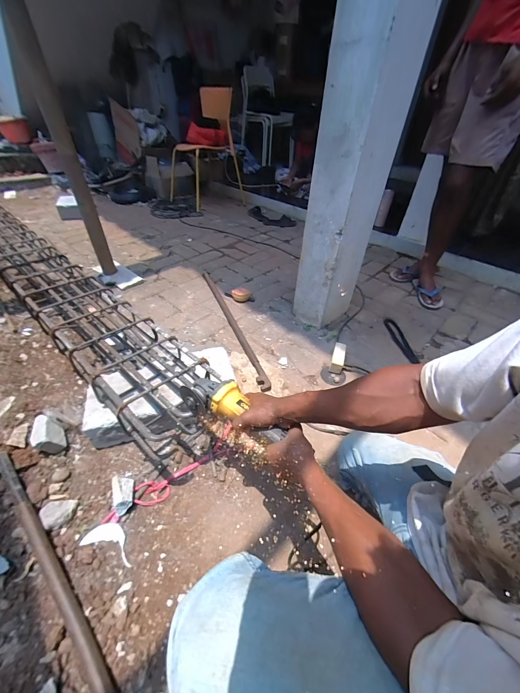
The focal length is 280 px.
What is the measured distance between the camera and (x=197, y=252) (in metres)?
1.823

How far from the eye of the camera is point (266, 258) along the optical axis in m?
1.800

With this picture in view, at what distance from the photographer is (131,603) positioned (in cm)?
51.2

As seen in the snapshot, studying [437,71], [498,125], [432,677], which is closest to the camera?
[432,677]

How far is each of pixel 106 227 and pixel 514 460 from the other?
8.184 ft

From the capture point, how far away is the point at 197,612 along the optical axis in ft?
0.753

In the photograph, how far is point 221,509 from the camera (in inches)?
25.78

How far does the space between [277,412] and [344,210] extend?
0.709m

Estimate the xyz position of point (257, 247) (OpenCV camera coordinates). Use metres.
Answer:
(-0.021, -0.701, 1.941)

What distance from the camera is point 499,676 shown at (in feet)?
0.523

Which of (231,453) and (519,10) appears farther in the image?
(519,10)

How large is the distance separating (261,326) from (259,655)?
1.058 meters

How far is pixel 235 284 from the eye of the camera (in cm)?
150.5

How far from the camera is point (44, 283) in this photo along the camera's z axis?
1.249m

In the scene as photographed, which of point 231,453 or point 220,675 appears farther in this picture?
point 231,453

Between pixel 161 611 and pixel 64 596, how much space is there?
172mm

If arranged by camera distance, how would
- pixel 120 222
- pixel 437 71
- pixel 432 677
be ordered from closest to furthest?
1. pixel 432 677
2. pixel 437 71
3. pixel 120 222

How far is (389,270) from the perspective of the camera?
5.561 ft

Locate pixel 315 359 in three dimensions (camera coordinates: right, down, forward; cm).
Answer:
(21.3, 4.8, 105.7)

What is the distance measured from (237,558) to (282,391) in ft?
2.150

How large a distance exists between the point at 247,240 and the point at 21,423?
5.611ft

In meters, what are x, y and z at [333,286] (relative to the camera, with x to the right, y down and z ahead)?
(0.279, -0.230, 1.049)

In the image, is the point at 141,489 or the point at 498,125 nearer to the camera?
the point at 141,489
